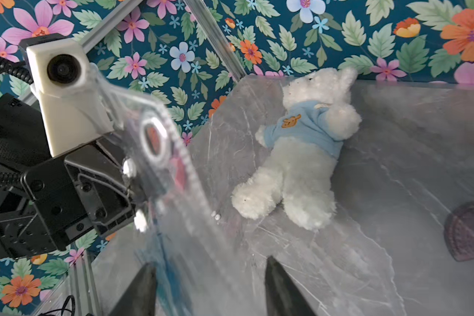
For the fingertips to be even with the white teddy bear @ column 321, row 120, the arm must advance 12 inches.
